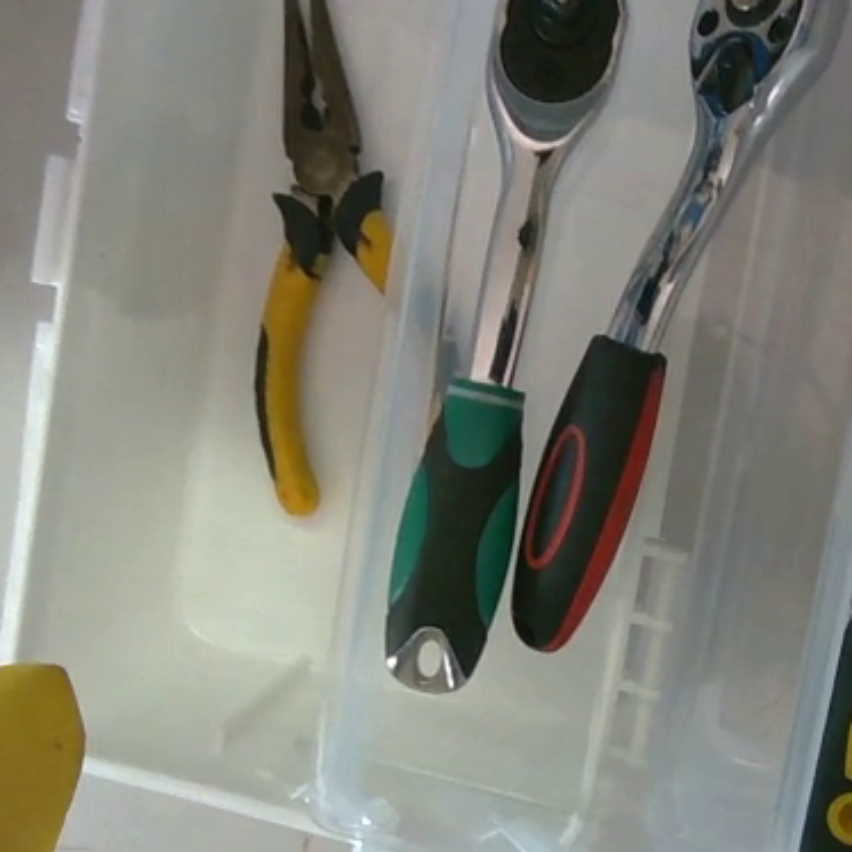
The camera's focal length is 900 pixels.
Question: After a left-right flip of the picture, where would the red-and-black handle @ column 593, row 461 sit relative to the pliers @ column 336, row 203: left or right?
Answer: left

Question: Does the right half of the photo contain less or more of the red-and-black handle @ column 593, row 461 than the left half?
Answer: more

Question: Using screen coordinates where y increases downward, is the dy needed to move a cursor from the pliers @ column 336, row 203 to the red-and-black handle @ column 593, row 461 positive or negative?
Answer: positive

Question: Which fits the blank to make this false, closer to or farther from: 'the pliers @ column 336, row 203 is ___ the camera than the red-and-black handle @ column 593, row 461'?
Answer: closer to

